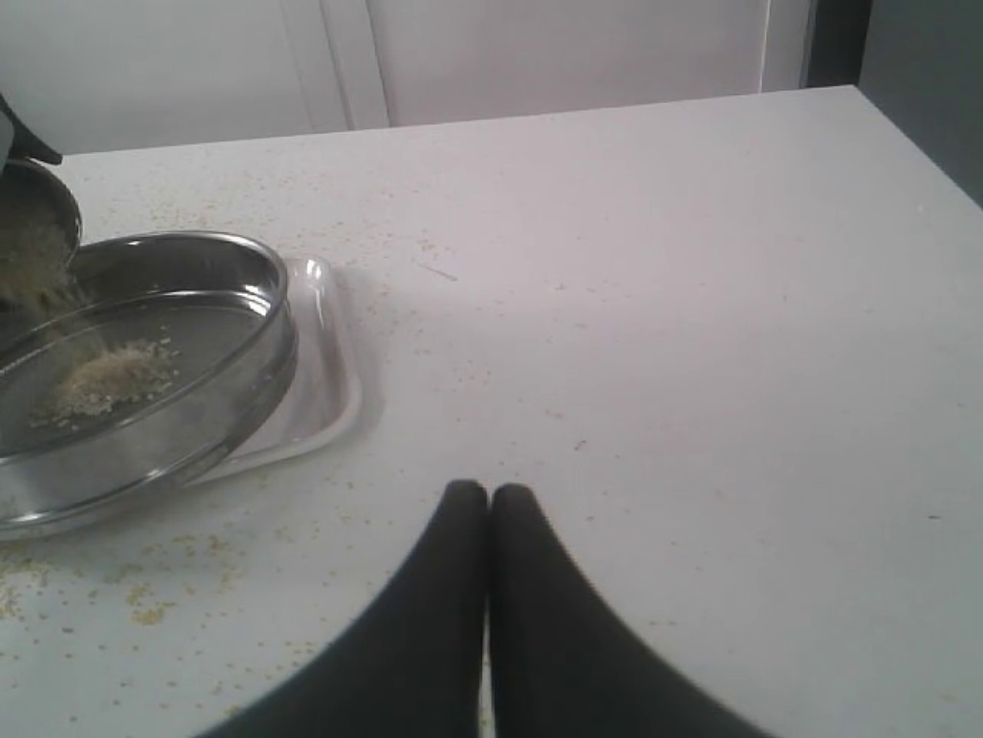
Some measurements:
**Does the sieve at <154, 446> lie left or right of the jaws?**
left

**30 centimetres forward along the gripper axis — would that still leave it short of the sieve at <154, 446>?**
No.

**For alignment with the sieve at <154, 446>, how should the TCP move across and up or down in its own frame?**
13.9 centimetres to the left, 8.3 centimetres down.

